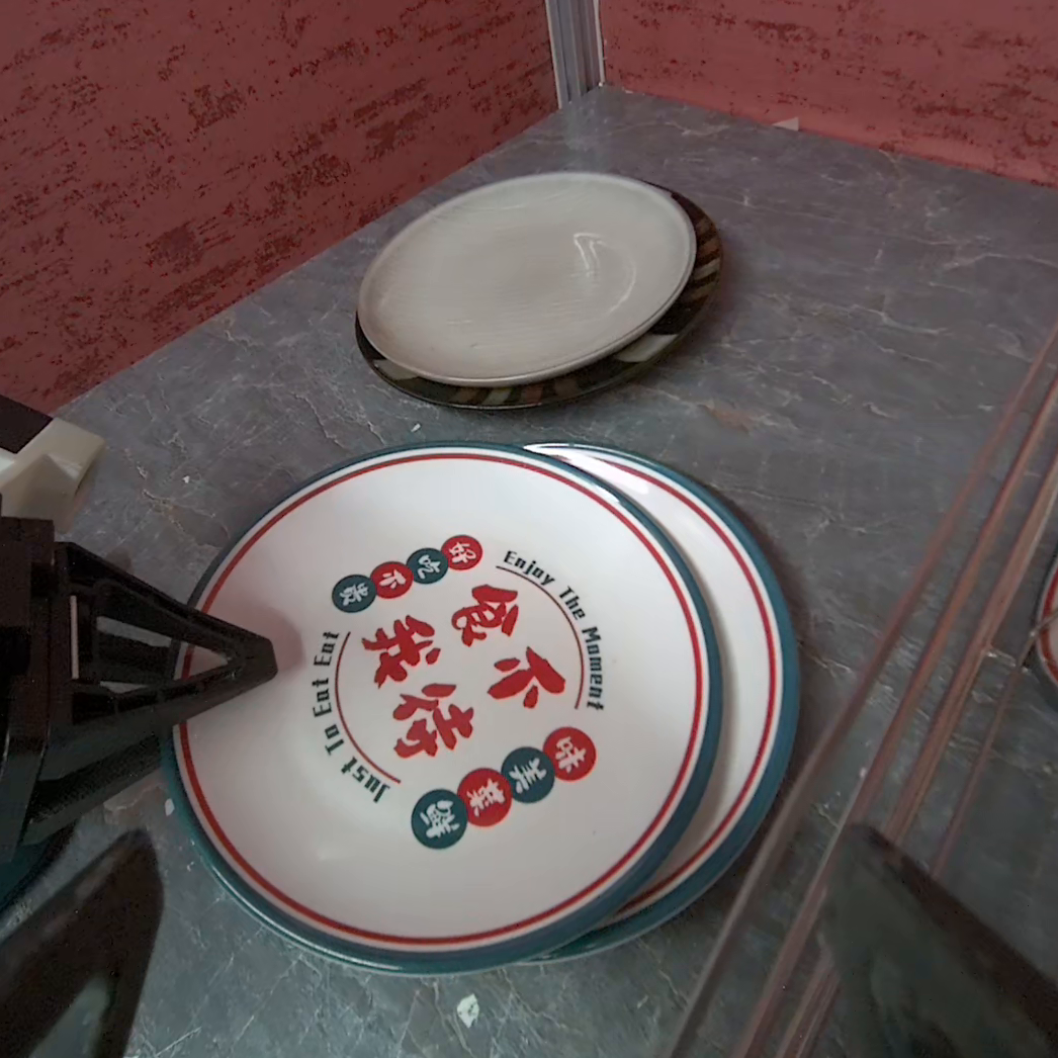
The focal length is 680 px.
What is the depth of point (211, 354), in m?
0.500
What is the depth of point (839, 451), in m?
0.315
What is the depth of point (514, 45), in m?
0.642
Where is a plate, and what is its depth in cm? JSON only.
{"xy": [444, 794], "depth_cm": 23.6}
